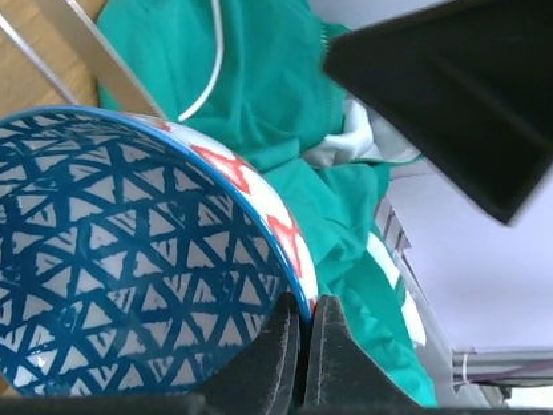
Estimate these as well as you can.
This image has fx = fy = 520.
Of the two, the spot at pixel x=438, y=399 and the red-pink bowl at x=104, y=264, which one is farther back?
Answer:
It's the spot at pixel x=438, y=399.
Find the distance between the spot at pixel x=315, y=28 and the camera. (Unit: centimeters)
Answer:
That's 38.9 cm.
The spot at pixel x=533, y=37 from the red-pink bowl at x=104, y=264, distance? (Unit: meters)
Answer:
Best guess: 0.150 m.
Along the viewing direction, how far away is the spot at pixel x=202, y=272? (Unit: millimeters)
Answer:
I'd estimate 179 mm.
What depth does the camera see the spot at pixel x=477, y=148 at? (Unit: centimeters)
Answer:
It's about 14.2 cm away.
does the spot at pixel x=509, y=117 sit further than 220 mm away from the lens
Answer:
No.
